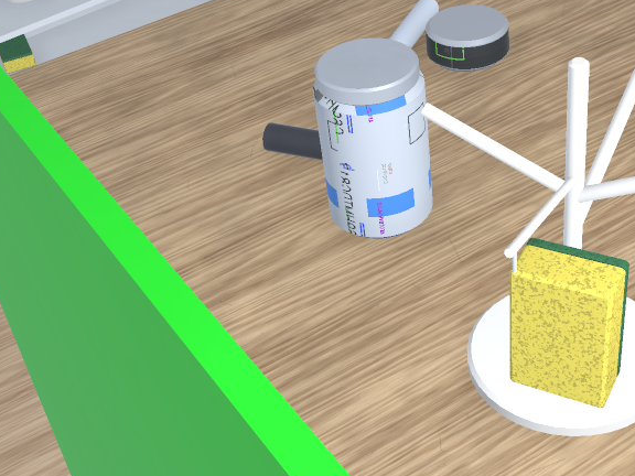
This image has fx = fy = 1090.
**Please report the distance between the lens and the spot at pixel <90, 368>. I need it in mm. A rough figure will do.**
862 mm

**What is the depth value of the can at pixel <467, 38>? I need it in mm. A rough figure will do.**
1083 mm

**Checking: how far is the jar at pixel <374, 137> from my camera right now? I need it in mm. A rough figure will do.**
839 mm

